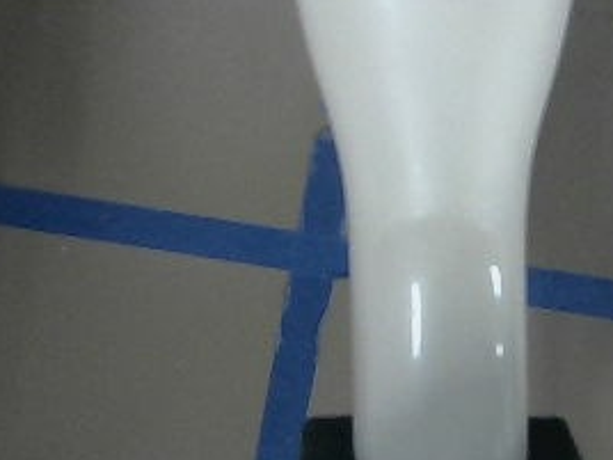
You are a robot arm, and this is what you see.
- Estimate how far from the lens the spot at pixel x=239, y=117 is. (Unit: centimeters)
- 21 cm.
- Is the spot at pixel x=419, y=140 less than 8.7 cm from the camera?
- No.
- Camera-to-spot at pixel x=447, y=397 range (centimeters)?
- 14 cm.
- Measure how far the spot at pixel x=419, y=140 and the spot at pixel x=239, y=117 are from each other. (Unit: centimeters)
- 9 cm.
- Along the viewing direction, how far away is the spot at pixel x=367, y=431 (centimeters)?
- 14 cm.
